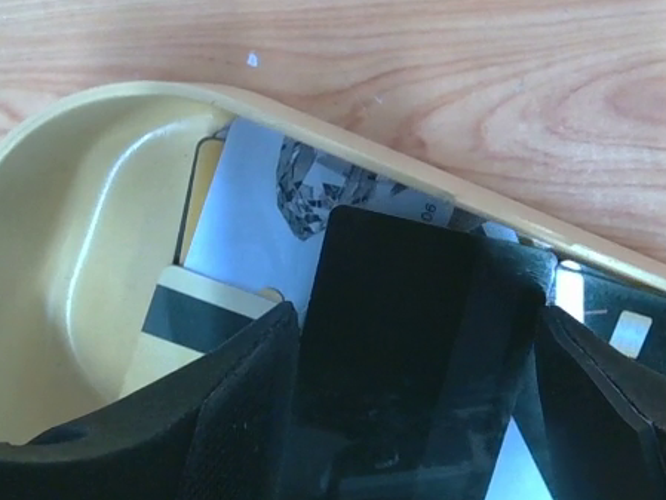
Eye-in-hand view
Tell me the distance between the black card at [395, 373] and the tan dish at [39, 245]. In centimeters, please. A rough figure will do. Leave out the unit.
9
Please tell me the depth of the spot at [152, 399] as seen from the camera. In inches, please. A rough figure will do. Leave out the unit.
4
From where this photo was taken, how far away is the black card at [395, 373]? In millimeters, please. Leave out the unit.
152
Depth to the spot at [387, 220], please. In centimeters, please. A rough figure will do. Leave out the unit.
15
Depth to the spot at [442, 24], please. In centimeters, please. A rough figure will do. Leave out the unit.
15
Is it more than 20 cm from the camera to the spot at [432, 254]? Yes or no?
No.
